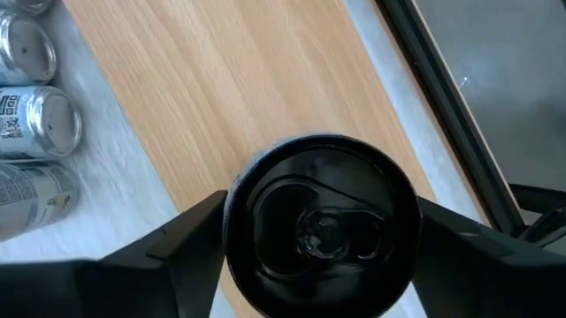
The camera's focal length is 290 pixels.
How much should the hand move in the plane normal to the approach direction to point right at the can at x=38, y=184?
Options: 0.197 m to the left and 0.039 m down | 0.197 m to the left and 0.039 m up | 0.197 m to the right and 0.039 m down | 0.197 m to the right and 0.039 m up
0.197 m to the left and 0.039 m down
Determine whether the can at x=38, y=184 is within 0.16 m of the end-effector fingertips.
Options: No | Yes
No
